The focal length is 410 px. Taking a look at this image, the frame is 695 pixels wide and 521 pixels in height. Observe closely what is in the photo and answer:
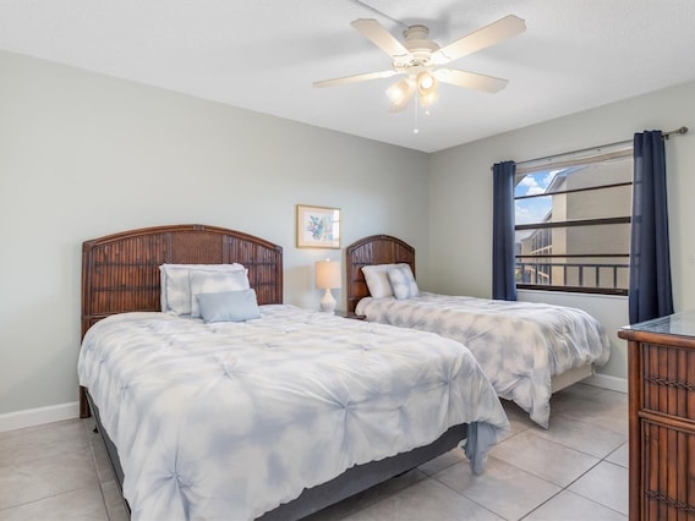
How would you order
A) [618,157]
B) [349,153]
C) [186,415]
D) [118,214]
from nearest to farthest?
[186,415] < [118,214] < [618,157] < [349,153]

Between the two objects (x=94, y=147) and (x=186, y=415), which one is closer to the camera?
(x=186, y=415)

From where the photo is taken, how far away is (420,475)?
7.15 feet

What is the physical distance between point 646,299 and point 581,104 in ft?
5.95

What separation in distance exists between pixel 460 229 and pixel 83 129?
4.00 m

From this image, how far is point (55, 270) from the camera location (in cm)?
290

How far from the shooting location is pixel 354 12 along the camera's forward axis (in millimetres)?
2331

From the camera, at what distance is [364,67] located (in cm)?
301

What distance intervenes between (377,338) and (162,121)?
2.59 meters

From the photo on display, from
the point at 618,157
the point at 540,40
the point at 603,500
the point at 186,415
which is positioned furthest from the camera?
the point at 618,157

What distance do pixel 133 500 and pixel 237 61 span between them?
2.73 meters

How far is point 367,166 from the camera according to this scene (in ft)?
15.7

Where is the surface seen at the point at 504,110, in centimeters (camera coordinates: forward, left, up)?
(389, -148, 141)

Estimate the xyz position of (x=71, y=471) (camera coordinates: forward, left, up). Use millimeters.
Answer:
(2188, 1492, -1141)

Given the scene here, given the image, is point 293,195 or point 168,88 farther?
point 293,195

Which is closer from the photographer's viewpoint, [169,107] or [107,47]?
[107,47]

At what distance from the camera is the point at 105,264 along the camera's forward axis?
3.03 metres

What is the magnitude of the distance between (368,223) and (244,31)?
263 centimetres

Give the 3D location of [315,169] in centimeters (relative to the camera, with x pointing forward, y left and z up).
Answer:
(431, 34, 96)

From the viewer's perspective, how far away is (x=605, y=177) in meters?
4.21

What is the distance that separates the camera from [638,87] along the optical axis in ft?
11.3

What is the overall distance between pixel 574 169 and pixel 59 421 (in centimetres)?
504

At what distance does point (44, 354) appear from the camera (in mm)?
2871
